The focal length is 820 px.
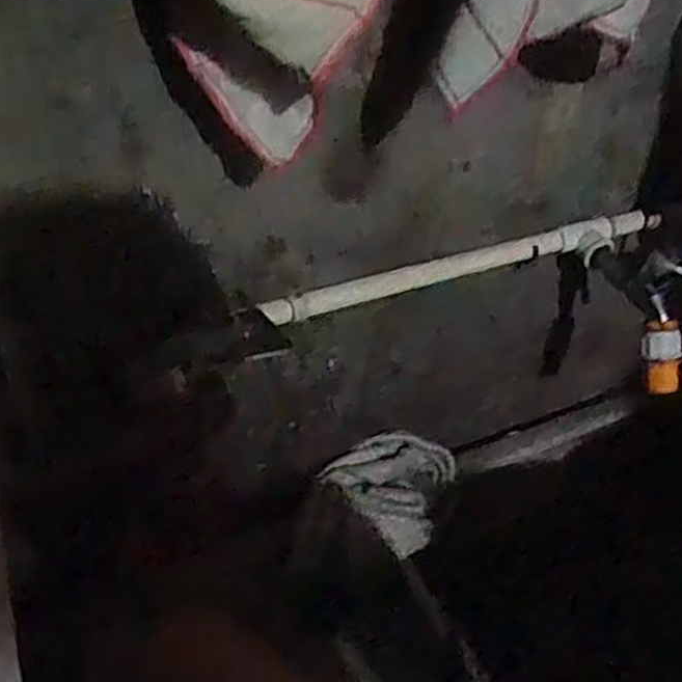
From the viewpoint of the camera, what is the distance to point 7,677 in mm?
336

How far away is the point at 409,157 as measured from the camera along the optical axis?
2.190 feet

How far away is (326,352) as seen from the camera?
72.4 cm

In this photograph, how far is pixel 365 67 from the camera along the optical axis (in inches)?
24.05

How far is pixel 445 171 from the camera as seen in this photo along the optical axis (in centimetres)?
69.4

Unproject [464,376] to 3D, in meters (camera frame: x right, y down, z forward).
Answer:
(0.126, 0.036, 0.837)

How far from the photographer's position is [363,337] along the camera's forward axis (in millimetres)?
736

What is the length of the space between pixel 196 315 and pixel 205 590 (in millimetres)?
168

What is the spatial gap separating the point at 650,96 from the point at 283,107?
415 millimetres

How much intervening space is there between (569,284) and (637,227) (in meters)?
0.086

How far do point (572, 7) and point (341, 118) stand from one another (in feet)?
0.585

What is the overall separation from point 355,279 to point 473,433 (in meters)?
0.277

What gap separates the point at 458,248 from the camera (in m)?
0.730

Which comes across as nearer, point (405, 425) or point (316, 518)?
point (316, 518)

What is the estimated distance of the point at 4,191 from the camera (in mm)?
505

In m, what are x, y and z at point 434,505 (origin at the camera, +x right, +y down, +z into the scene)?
(0.092, 0.162, 0.804)

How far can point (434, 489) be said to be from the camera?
80.4 cm

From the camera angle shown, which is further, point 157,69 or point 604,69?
point 604,69

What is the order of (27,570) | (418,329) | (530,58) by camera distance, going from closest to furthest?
(27,570)
(530,58)
(418,329)

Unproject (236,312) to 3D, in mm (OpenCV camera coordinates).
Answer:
(-80, -21, 626)

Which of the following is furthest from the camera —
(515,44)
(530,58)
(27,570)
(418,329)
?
(418,329)

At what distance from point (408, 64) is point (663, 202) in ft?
1.108
